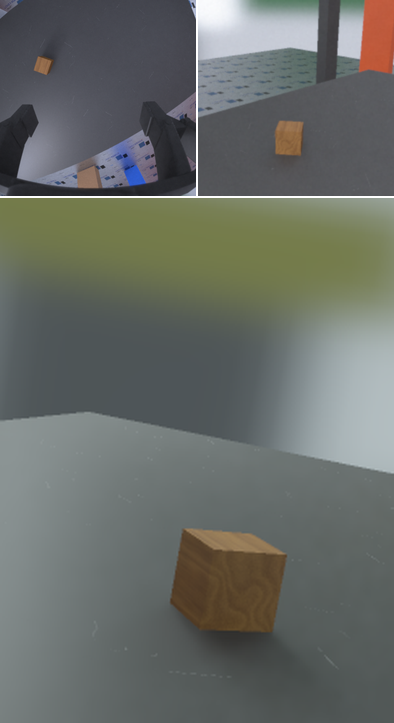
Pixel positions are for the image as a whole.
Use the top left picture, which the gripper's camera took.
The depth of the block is 13.6 inches.
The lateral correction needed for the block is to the left.
